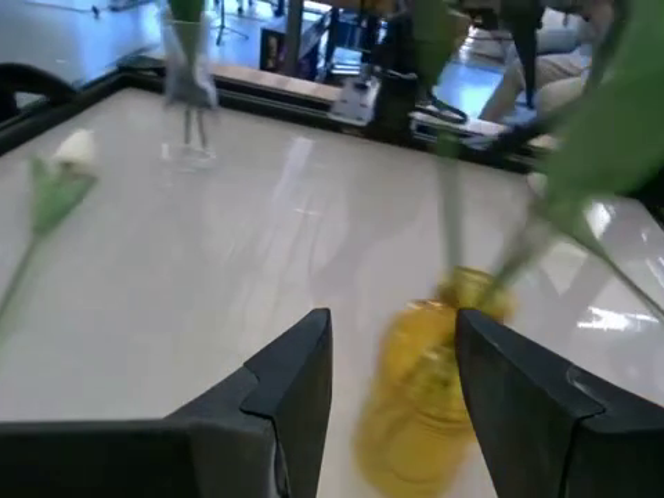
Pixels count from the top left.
Kindly provide the distance between the spot at (327, 390) and the spot at (446, 443). (in centimetres) Use a full sentence.
Answer:
A string stretched from the spot at (327, 390) to the spot at (446, 443) would measure 14.8 cm.
Kindly provide the distance between the spot at (327, 87) and the yellow vase at pixel (439, 374). (in centimetres) Use a full sentence.
Answer:
A string stretched from the spot at (327, 87) to the yellow vase at pixel (439, 374) would measure 63.0 cm.
Kindly provide the distance between the spot at (338, 33) and the spot at (121, 195). (in centimetres) Use a full sentence.
Answer:
A string stretched from the spot at (338, 33) to the spot at (121, 195) would measure 296.2 cm.
